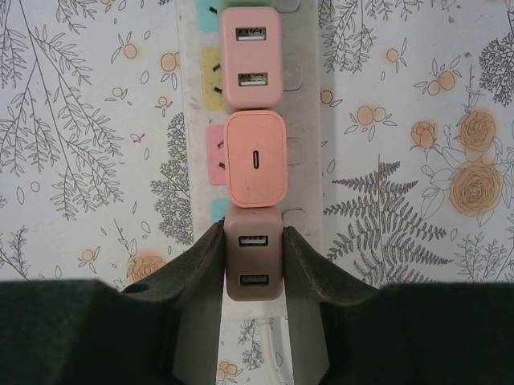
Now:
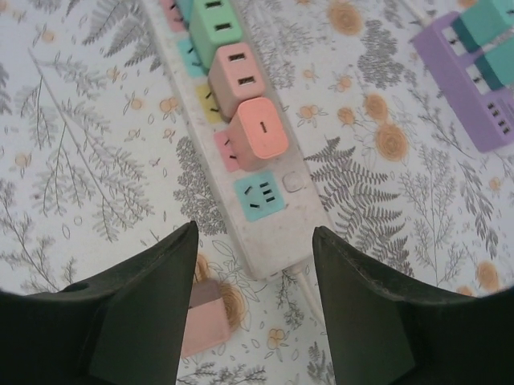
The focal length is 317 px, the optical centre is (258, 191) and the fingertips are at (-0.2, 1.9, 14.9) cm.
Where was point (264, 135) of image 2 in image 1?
[253, 172]
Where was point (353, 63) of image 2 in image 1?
[474, 52]
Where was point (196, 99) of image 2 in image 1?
[198, 68]
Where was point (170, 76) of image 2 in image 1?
[177, 21]
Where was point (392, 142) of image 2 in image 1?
[476, 188]
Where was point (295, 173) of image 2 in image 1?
[302, 211]
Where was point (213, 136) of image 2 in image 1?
[205, 130]
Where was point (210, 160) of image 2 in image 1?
[191, 161]
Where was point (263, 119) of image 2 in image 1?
[259, 146]
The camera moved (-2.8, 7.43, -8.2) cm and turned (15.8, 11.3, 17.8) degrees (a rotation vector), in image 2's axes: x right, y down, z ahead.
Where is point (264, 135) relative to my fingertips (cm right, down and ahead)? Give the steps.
Same point in image 1: (253, 172)
Lens distortion: small
Without the rotation = (253, 172) rotated by (-15.8, -11.3, -17.8) degrees = (197, 273)
Parallax in y = 273 - 135 = 138 px
Pixels from centre = 273 - 191 = 82 px
Depth = (focal length × move down - pixels from centre × move ahead) / parallax = (317 × 7.43 - 82 × (-8.2)) / 138 = (2355.31 - (-672.4)) / 138 = 3027.71 / 138 = 21.9 cm
Right of the camera = (x - centre x) × depth / focal length = (264 - 258) × 21.9 / 317 = 0.4 cm
Down from the camera = (y - centre y) × depth / focal length = (135 - 191) × 21.9 / 317 = -3.9 cm
Offset = (right, down, depth) - fingertips = (0.4, -3.9, 21.9) - (-0.2, 1.9, 14.9) = (0.6, -5.8, 7.0) cm
Would the fingertips close on that exact spot? no
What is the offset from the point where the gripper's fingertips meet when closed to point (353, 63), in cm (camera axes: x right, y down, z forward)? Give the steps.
Same point in image 1: (474, 52)
Lens distortion: small
Without the rotation = (474, 52) rotated by (-15.8, -11.3, -17.8) degrees = (349, 114)
Parallax in y = 114 - 63 = 51 px
Pixels from centre = 114 - 191 = -77 px
Depth = (focal length × move down - pixels from centre × move ahead) / parallax = (317 × 7.43 - (-77) × (-8.2)) / 51 = (2355.31 - 631.4) / 51 = 1723.91 / 51 = 33.8 cm
Right of the camera ≈ 10.3 cm
Down from the camera ≈ -13.8 cm
Offset = (right, down, depth) - fingertips = (10.3, -13.8, 33.8) - (-0.2, 1.9, 14.9) = (10.5, -15.7, 18.9) cm
Would the fingertips close on that exact spot? no
